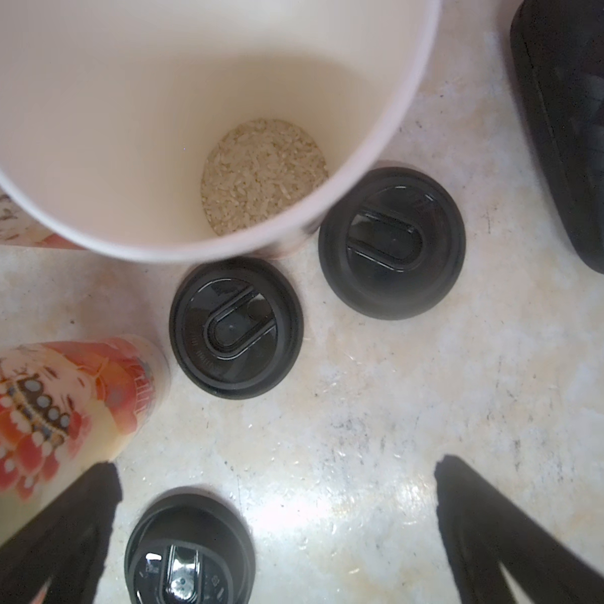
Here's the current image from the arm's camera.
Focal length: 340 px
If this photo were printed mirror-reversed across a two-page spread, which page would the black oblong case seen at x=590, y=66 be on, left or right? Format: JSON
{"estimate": "left"}
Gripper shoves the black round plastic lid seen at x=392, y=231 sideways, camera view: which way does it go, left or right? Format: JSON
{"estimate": "right"}
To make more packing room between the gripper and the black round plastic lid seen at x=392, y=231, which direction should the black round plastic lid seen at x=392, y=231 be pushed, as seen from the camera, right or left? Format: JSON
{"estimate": "right"}
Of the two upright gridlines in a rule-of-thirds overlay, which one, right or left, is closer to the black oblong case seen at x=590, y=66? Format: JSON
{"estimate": "right"}
